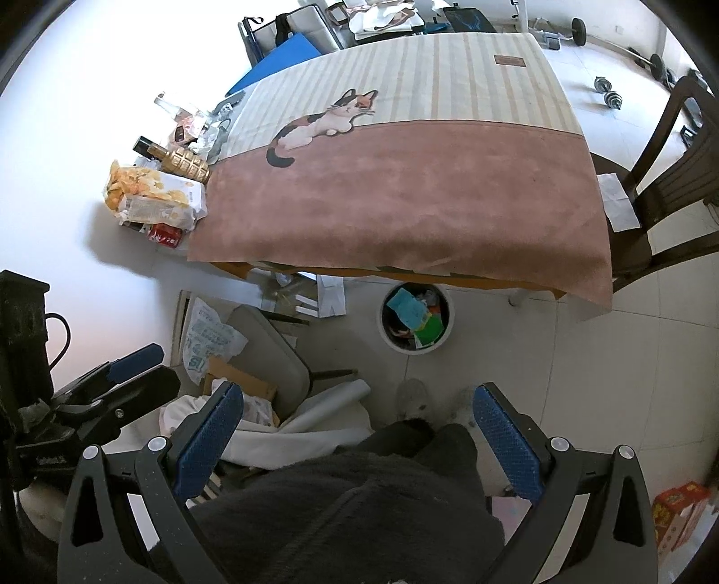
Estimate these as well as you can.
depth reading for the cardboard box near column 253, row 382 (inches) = 28.2
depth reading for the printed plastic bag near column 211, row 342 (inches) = 30.4
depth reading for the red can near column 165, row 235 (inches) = 25.5
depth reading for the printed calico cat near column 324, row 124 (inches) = 21.3
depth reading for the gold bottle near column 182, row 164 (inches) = 23.9
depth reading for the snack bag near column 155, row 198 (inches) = 21.5
